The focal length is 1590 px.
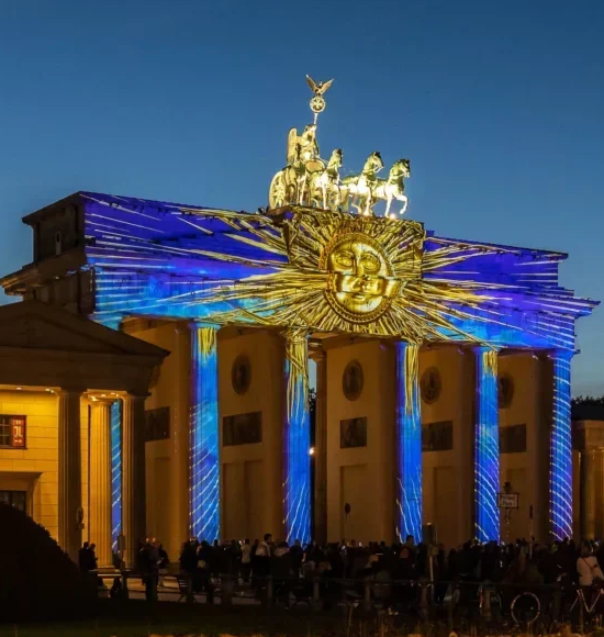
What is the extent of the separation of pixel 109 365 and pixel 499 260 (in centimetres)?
2447

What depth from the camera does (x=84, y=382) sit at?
49.9 metres

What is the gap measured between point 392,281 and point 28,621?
42.4 m

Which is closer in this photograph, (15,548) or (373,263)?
(15,548)

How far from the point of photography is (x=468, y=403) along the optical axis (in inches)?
2685

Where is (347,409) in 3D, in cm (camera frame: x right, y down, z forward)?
(197, 392, 6863)

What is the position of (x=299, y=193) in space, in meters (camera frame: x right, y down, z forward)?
(-0.11, -4.94, 63.07)

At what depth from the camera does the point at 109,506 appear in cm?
5432

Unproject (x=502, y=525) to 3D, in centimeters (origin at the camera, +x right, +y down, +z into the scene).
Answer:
(900, 930, 7116)

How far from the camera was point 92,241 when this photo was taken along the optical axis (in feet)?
188

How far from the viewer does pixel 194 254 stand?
195 feet

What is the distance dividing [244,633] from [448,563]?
1487 centimetres

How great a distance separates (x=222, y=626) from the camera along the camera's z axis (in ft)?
83.5

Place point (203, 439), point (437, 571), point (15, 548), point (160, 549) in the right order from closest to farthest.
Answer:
point (15, 548) < point (437, 571) < point (160, 549) < point (203, 439)

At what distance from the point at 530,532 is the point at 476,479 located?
425 centimetres

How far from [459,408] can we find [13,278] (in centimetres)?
1988

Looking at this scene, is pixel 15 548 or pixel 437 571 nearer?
pixel 15 548

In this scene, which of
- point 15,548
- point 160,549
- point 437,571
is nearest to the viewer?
point 15,548

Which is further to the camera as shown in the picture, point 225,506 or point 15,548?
point 225,506

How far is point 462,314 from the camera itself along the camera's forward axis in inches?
2633

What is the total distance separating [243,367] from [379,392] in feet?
19.0

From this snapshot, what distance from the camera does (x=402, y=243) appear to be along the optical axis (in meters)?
65.2

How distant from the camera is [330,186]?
2509 inches
